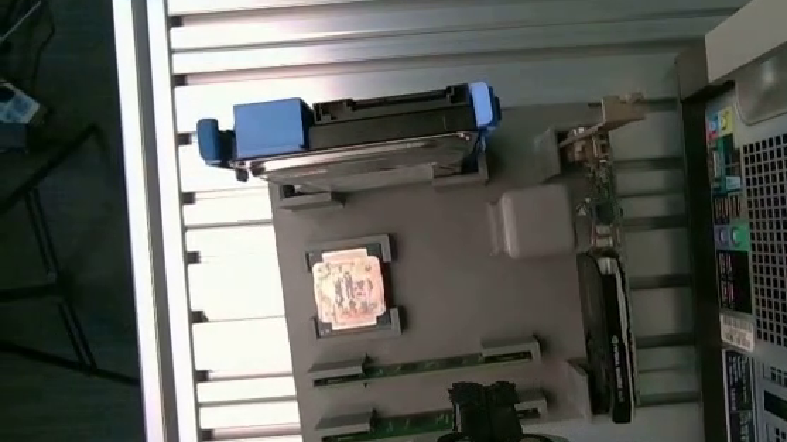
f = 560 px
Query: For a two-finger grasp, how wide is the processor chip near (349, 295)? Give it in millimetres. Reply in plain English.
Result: The span of the processor chip near (349, 295) from edge to edge is 42 millimetres.
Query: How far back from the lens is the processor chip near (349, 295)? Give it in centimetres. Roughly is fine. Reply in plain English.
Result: The range from the camera to the processor chip near (349, 295) is 35 centimetres.
